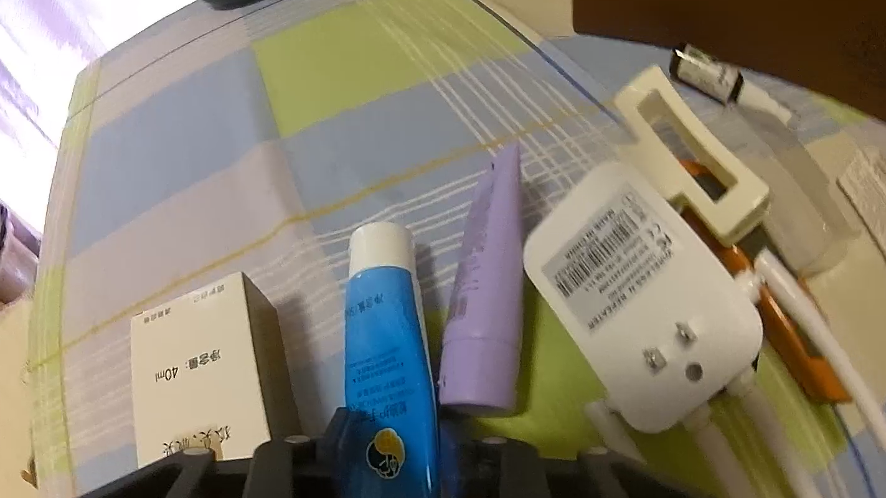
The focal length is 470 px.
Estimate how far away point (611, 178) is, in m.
0.143
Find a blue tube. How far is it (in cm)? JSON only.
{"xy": [394, 483], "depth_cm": 15.4}
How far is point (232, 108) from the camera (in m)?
0.292
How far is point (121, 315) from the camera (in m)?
0.230
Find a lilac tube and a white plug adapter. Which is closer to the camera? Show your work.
Lilac tube: pixel (480, 357), depth ~ 15.4 cm
White plug adapter: pixel (650, 306), depth ~ 13.2 cm
Depths: 13.2 < 15.4
Answer: white plug adapter
